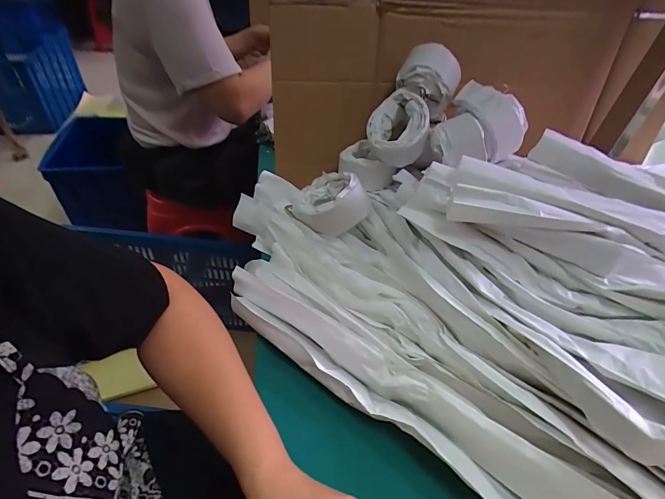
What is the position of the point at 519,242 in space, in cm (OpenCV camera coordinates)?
(21.7, -0.8, 42.2)

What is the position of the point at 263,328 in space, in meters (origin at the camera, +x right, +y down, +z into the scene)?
(-0.084, 0.096, 0.443)

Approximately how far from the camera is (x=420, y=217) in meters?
0.456

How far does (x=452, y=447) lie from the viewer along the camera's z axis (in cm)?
36.3

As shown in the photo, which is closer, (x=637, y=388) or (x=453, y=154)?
(x=637, y=388)

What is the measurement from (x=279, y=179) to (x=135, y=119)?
1.709 ft

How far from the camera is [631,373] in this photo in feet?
1.045

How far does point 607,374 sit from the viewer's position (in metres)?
0.325

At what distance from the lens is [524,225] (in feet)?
1.316

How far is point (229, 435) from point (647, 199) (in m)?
0.509

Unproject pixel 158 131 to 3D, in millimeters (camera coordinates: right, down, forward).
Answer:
(-434, -294, 903)

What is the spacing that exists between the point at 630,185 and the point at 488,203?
17.6cm

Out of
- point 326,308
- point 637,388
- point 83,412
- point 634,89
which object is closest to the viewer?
point 83,412

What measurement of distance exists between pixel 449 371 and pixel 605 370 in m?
0.138

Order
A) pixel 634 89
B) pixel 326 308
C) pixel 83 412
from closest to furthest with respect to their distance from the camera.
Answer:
pixel 83 412 < pixel 326 308 < pixel 634 89

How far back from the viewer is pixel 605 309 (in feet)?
1.276

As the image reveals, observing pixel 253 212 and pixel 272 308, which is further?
pixel 253 212

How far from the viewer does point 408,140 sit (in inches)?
19.89

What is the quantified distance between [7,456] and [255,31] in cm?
115.6

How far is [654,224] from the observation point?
1.306 feet

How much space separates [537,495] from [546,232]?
0.847 ft

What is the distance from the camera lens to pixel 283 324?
1.522 feet

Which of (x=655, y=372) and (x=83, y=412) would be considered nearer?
(x=83, y=412)
